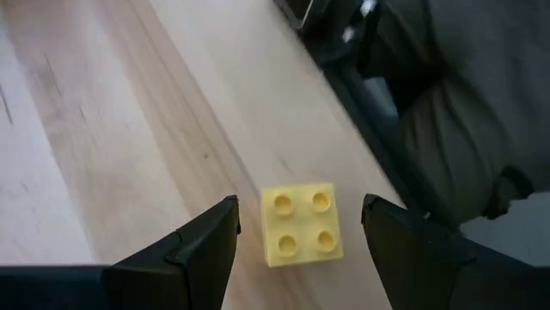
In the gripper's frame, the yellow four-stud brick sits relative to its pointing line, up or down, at 1.2 centimeters down.
